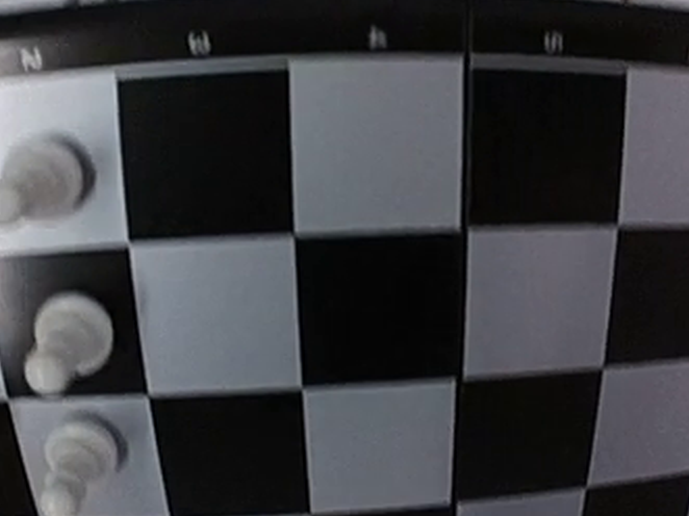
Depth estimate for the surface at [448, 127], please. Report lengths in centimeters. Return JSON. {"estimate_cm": 13}
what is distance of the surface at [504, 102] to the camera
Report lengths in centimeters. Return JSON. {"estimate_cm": 13}
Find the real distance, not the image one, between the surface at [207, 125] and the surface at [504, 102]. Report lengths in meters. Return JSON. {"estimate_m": 0.05}
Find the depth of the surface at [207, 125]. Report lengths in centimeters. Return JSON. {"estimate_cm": 13}
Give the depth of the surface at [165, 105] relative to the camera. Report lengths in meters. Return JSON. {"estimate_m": 0.12}
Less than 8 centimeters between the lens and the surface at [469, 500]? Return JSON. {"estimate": false}
